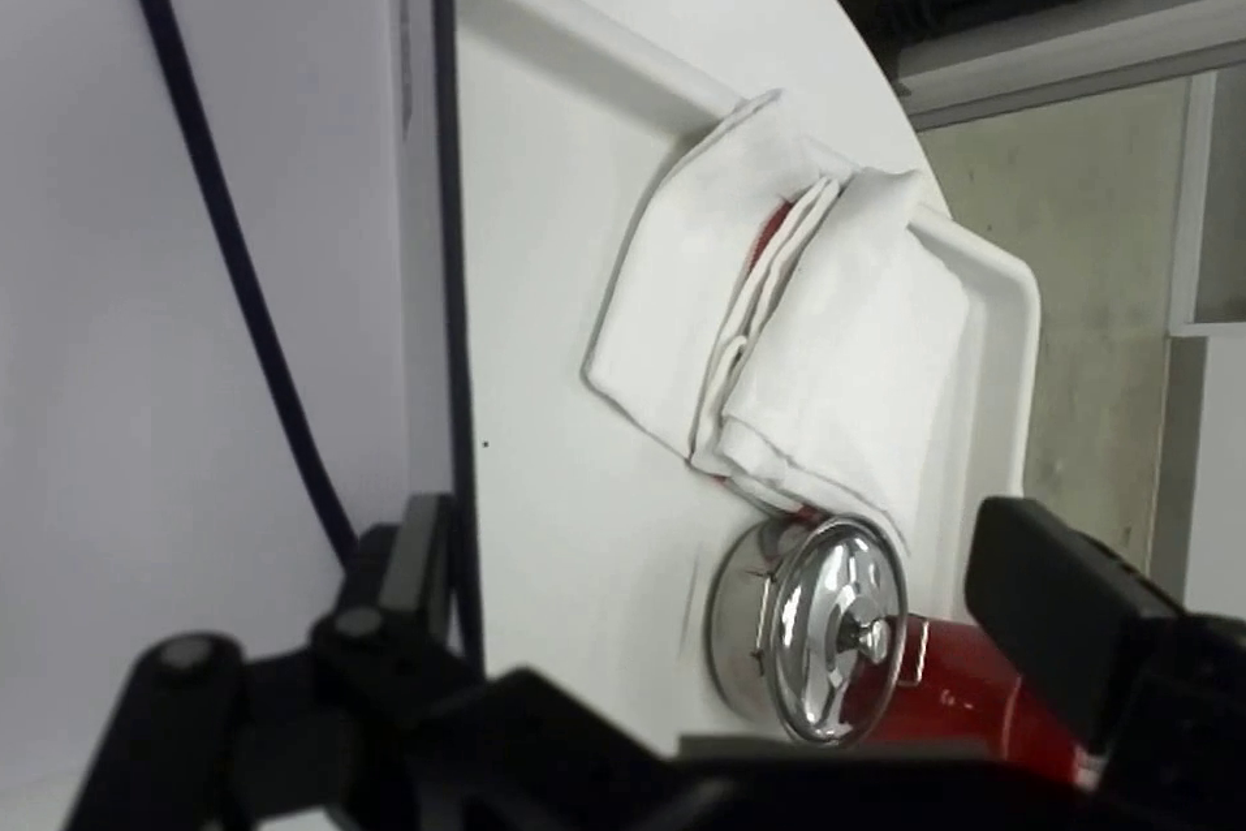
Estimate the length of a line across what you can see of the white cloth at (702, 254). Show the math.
Actual span ≈ 13.3 cm
Opposite edges: (627, 415), (779, 93)
Span in the image = √((779 − 627)² + (415 − 93)²) = 356 px
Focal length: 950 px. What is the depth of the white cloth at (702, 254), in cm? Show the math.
Distance = focal length × actual span ÷ span in the image = 950 × 13.3 ÷ 356 = 35.5 cm
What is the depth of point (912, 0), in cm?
154.2
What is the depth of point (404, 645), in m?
0.11
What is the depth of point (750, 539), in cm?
40.3
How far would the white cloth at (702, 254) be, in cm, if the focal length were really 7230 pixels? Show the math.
Distance = focal length × actual span ÷ span in the image = 7230 × 13.3 ÷ 356 = 270.1 cm
